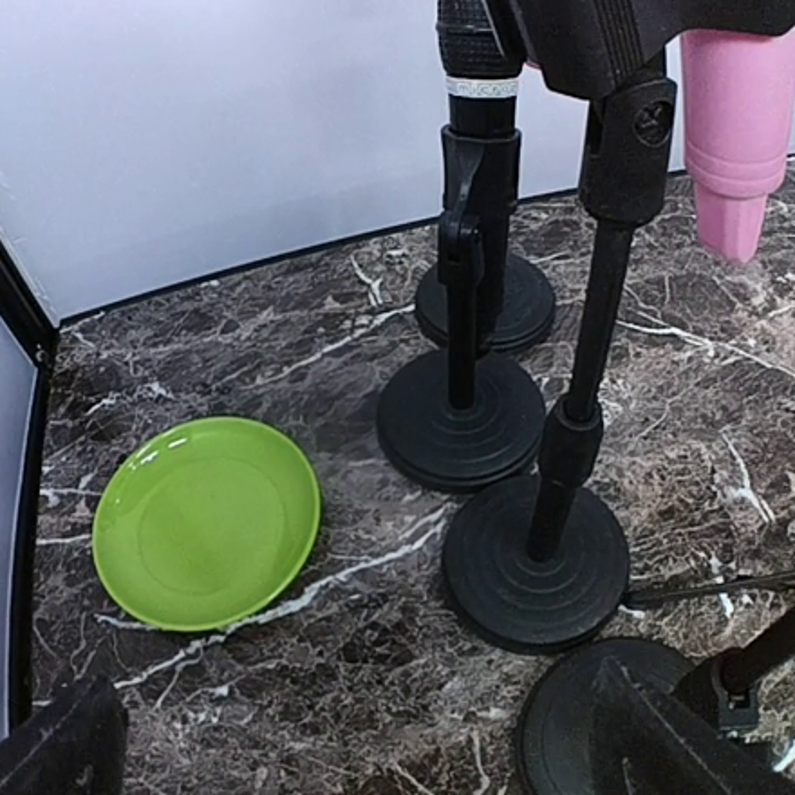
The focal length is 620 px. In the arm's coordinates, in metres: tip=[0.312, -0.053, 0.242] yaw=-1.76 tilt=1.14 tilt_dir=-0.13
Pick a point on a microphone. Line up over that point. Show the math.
Microphone: at (738, 74)
Where the gripper would land: (415, 792)
Offset right in the image ≈ 0.102 m
Offset up in the image ≈ 0.111 m
Image right, in the arm's axes = (cos(yaw), sin(yaw)) = (cos(-1.76), sin(-1.76)) = (-0.188, -0.982)
Image up, in the arm's axes = (-sin(yaw), cos(yaw)) = (0.982, -0.188)
Move = offset right × image right + offset up × image up = 0.102 × (-0.188, -0.982) + 0.111 × (0.982, -0.188) = (0.090, -0.121) m
Goal = tip + move = (0.312, -0.053) + (0.090, -0.121) = (0.402, -0.174) m
Distance to move = √(0.090² + (-0.121)²) = 0.151 m
Lined up already (within 0.02 m)? 0.151 ≥ 0.02, so no
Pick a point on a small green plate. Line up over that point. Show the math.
Small green plate: at (210, 512)
Where the gripper would land: (415, 792)
Offset right in the image ≈ -0.119 m
Offset up in the image ≈ 0.172 m
Image right, in the arm's axes = (cos(yaw), sin(yaw)) = (cos(-1.76), sin(-1.76)) = (-0.188, -0.982)
Image up, in the arm's axes = (-sin(yaw), cos(yaw)) = (0.982, -0.188)
Move = offset right × image right + offset up × image up = -0.119 × (-0.188, -0.982) + 0.172 × (0.982, -0.188) = (0.191, 0.085) m
Goal = tip + move = (0.312, -0.053) + (0.191, 0.085) = (0.503, 0.032) m
Distance to move = √(0.191² + 0.085²) = 0.209 m
Lined up already (within 0.02 m)? 0.209 ≥ 0.02, so no
